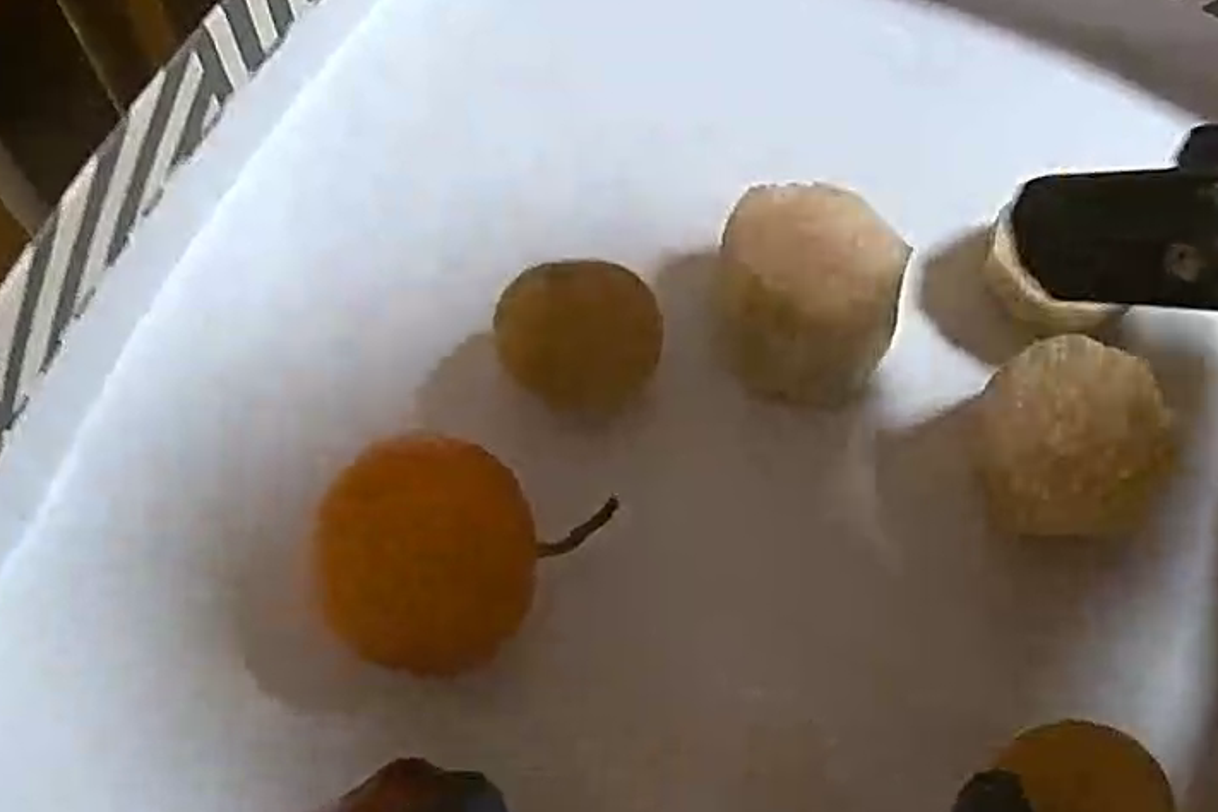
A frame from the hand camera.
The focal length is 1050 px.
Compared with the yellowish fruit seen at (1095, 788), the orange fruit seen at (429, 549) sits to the left in the photo.
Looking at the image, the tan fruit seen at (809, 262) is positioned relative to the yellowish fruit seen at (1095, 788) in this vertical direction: up.
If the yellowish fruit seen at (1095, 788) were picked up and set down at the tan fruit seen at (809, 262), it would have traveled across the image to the left.
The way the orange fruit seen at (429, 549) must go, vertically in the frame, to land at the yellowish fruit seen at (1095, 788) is down.
